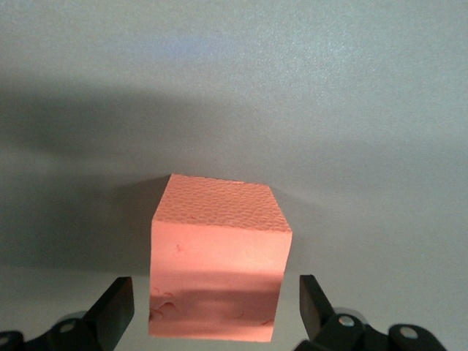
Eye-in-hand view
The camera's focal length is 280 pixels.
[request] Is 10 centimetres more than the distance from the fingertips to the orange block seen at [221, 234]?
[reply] yes
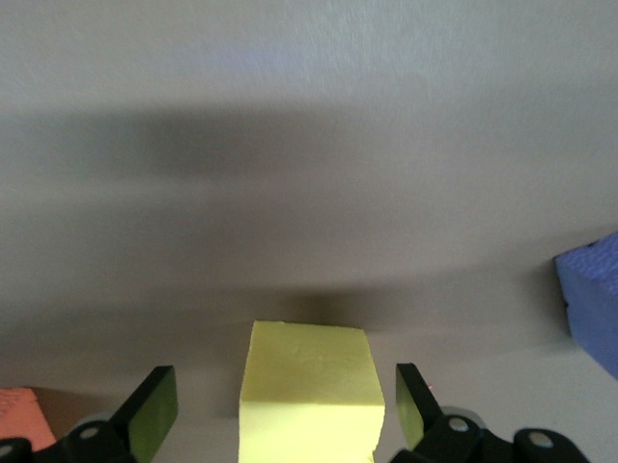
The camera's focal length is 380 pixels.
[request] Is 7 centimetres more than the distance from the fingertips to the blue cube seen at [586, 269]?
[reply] no
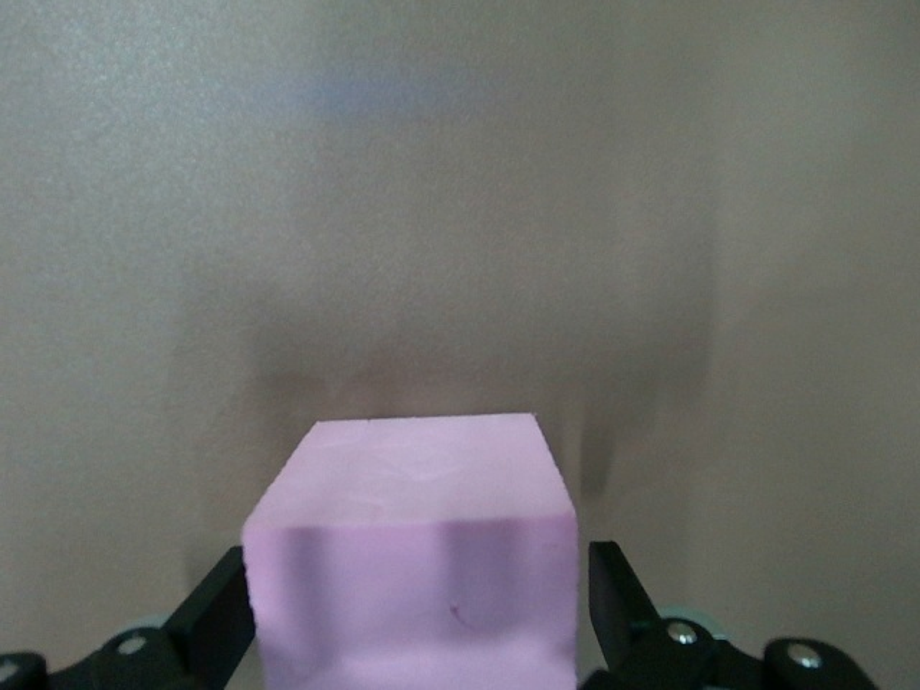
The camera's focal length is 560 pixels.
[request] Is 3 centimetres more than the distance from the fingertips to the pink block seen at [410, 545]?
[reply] no
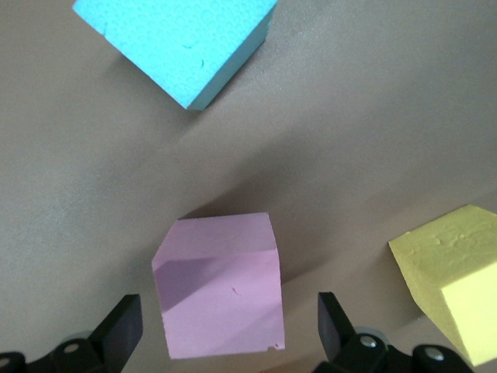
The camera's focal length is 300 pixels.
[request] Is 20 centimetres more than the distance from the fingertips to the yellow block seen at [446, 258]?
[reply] yes
